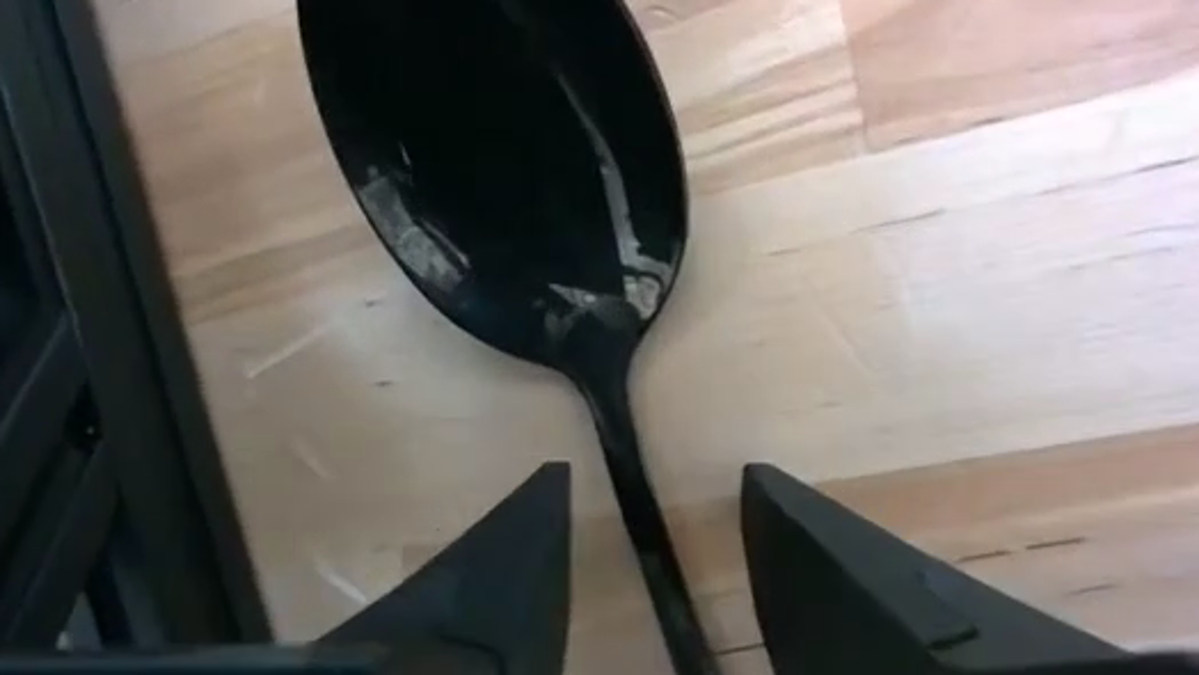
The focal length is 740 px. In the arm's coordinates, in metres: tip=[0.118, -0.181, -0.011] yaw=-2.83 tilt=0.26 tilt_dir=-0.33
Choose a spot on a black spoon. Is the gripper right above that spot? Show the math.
Black spoon: pixel (506, 163)
Spot straight below the gripper: (661, 493)
Error right in the picture: about -0.019 m
Error up in the picture: about 0.047 m
Picture right, in the arm's axes = (cos(yaw), sin(yaw)) = (cos(-2.83), sin(-2.83)) = (-0.952, -0.307)
Picture up, in the arm's axes = (-sin(yaw), cos(yaw)) = (0.307, -0.952)
Move = error right * picture right + error up * picture up = -0.019 * (-0.952, -0.307) + 0.047 * (0.307, -0.952) = (0.033, -0.039) m
New position = tip + move = (0.118, -0.181) + (0.033, -0.039) = (0.151, -0.220) m
Distance to move = sqrt(0.033^2 + (-0.039)^2) = 0.051 m
Lined up (within 0.02 m)? 0.051 >= 0.02, so no
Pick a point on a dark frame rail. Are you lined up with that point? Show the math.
Dark frame rail: pixel (106, 358)
Spot straight below the gripper: (661, 493)
Error right in the picture: about -0.086 m
Error up in the picture: about 0.019 m
Picture right, in the arm's axes = (cos(yaw), sin(yaw)) = (cos(-2.83), sin(-2.83)) = (-0.952, -0.307)
Picture up, in the arm's axes = (-sin(yaw), cos(yaw)) = (0.307, -0.952)
Move = error right * picture right + error up * picture up = -0.086 * (-0.952, -0.307) + 0.019 * (0.307, -0.952) = (0.088, 0.008) m
New position = tip + move = (0.118, -0.181) + (0.088, 0.008) = (0.206, -0.173) m
Distance to move = sqrt(0.088^2 + 0.008^2) = 0.088 m
Lined up (within 0.02 m)? 0.088 >= 0.02, so no
